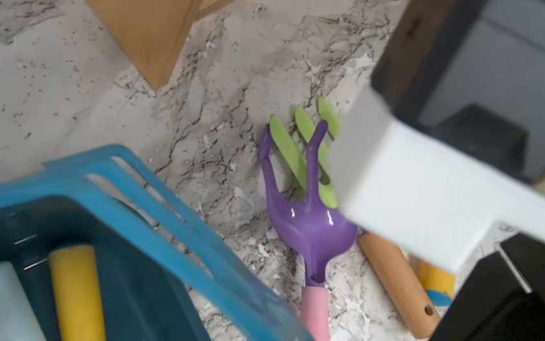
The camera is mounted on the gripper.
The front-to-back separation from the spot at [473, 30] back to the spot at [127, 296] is 18.0 centimeters.
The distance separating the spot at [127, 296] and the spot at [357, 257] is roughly 17.1 centimeters.
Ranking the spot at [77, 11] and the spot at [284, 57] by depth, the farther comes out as the spot at [284, 57].
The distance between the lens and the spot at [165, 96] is 31.2 centimeters.
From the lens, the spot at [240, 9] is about 36.8 centimeters away.
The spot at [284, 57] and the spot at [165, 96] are 11.2 centimeters apart.
